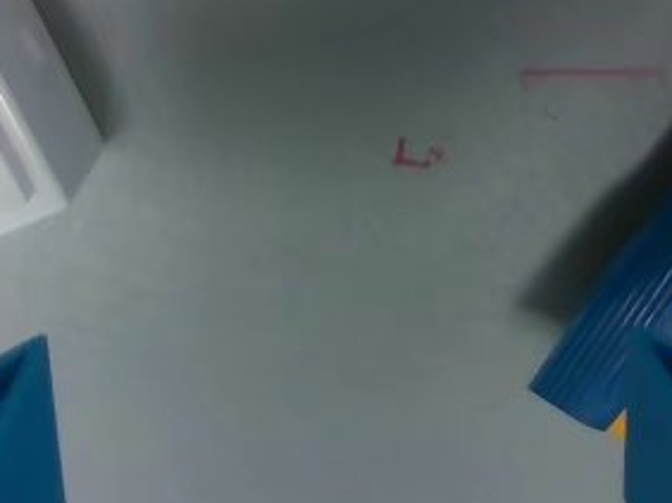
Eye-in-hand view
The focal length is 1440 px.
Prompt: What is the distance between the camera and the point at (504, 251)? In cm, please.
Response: I'd estimate 33.3 cm.

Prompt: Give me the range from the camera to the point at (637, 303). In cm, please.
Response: That's 30.5 cm.

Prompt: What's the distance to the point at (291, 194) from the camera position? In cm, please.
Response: Roughly 32.6 cm.

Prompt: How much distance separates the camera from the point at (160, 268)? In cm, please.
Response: 33.3 cm or so.

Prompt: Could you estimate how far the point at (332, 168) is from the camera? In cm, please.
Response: Roughly 32.4 cm from the viewpoint.

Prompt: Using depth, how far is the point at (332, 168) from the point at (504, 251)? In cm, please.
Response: ~4.4 cm

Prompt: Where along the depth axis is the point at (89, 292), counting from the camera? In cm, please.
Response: About 33.5 cm from the camera.

